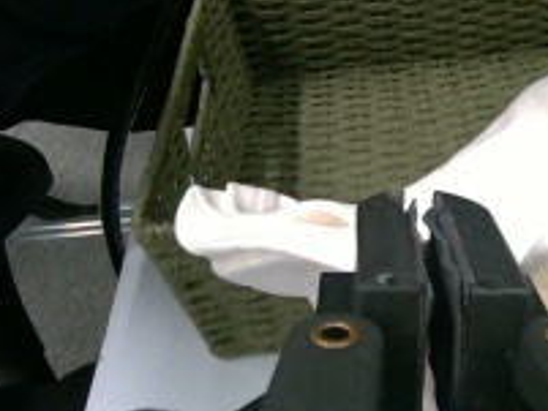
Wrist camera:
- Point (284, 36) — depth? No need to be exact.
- 47 centimeters
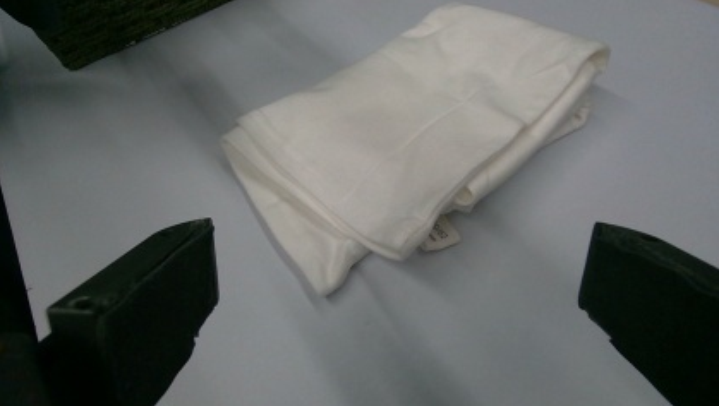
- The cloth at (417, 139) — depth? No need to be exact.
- 21 centimeters
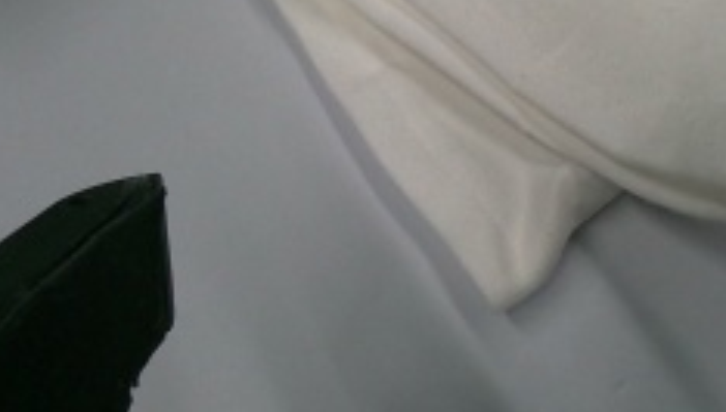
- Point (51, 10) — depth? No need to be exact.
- 21 centimeters
